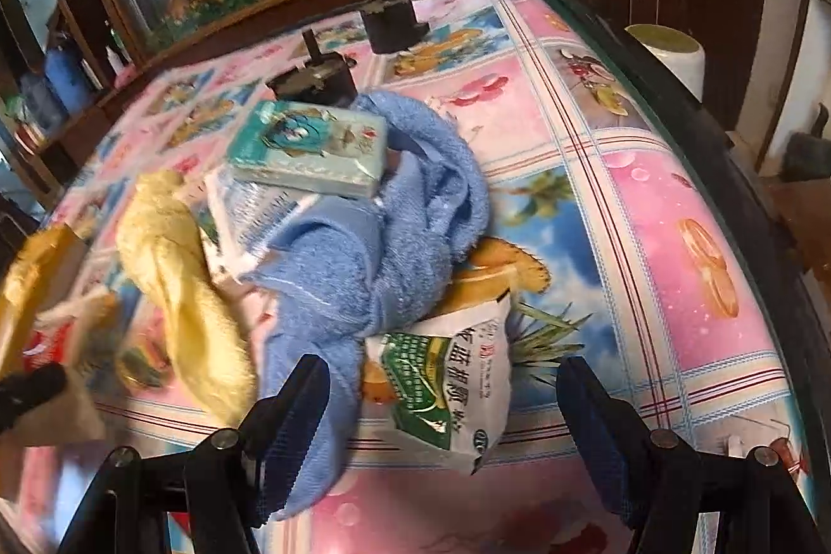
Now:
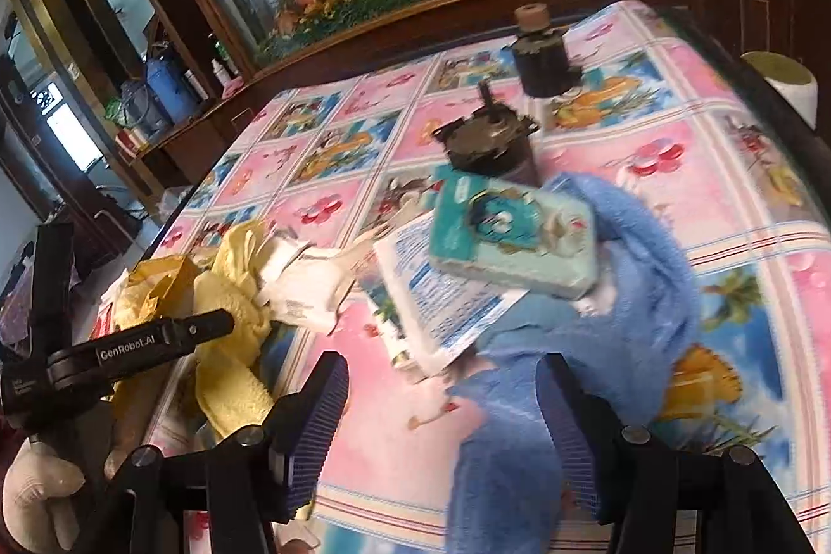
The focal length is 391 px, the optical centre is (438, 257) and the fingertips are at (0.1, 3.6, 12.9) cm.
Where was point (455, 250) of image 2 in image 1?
[249, 157]
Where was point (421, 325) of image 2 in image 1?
[231, 235]
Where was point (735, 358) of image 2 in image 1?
[541, 249]
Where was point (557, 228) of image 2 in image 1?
[347, 136]
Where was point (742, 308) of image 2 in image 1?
[549, 203]
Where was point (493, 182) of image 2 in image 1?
[295, 104]
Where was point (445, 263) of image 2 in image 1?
[241, 169]
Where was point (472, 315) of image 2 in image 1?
[272, 220]
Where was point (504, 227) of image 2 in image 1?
[298, 137]
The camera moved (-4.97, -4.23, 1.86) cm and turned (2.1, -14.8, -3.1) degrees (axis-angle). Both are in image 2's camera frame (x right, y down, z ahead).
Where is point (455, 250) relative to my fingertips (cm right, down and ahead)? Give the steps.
Same point in image 1: (249, 157)
Lens distortion: too large to triangulate
Depth: about 16.8 cm
Right of the camera = (x - centre x) * depth / focal length = (455 - 438) * 16.8 / 391 = 0.7 cm
Down from the camera = (y - centre y) * depth / focal length = (250 - 257) * 16.8 / 391 = -0.3 cm
Offset = (right, down, depth) - fingertips = (0.7, -0.3, 16.8) - (0.1, 3.6, 12.9) = (0.6, -3.9, 3.9) cm
Between the fingers? no
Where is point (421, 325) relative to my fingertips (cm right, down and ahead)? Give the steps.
Same point in image 1: (231, 235)
Lens distortion: noticeable, but triangulation still works here
With the camera's turn undone = (231, 235) rotated by (-2.1, 14.8, 3.1) degrees = (348, 243)
Parallax in y = 243 - 325 = -82 px
Pixels from centre = 243 - 257 = -14 px
Depth = (focal length * move down - pixels from centre * move ahead) / parallax = (391 * (-4.23) - (-14) * 1.86) / (-82) = (-1653.93 - (-26.04)) / (-82) = -1627.89 / (-82) = 19.9 cm
Right of the camera = (x - centre x) * depth / focal length = (421 - 438) * 19.9 / 391 = -0.9 cm
Down from the camera = (y - centre y) * depth / focal length = (325 - 257) * 19.9 / 391 = 3.5 cm
Offset = (right, down, depth) - fingertips = (-0.9, 3.5, 19.9) - (0.1, 3.6, 12.9) = (-1.0, -0.1, 7.0) cm
Between the fingers? no
